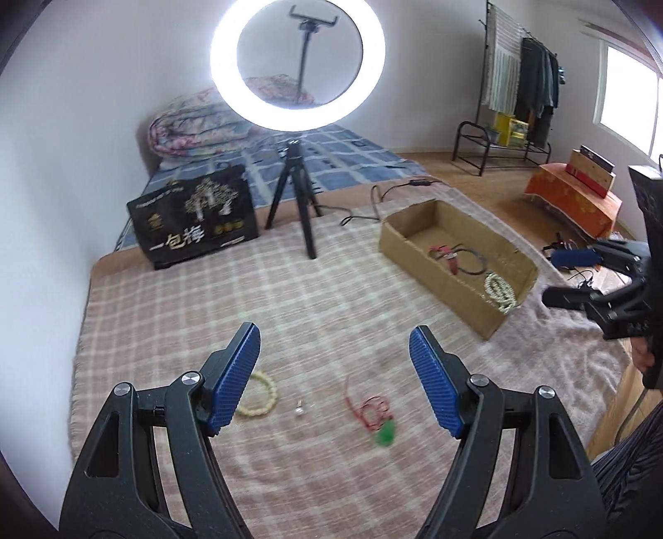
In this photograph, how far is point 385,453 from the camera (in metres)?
0.210

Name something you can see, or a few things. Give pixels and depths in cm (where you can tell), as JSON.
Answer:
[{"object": "checked blanket", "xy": [290, 298], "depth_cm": 37.4}, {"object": "cardboard box", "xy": [458, 265]}]

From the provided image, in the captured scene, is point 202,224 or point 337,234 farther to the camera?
point 337,234

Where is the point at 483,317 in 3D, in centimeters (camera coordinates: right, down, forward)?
(20.6, 7.6, 29.7)

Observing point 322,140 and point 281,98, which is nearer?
point 281,98

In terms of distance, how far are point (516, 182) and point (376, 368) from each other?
2155mm

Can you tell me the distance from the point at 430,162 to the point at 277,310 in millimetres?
1846

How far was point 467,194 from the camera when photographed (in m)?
1.391

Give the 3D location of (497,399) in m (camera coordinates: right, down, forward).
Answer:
(0.053, 0.045, 0.061)

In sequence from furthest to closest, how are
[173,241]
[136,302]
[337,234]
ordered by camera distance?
[337,234] > [173,241] > [136,302]

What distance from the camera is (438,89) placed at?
1.606m

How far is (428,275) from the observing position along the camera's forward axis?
36.4 cm

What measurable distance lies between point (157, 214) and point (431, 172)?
1691mm

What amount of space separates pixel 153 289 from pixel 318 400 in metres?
0.341

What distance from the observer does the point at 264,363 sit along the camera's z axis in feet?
0.959

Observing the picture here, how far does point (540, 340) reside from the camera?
293 mm

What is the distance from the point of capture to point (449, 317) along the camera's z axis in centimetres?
34.2

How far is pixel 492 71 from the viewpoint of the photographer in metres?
1.213
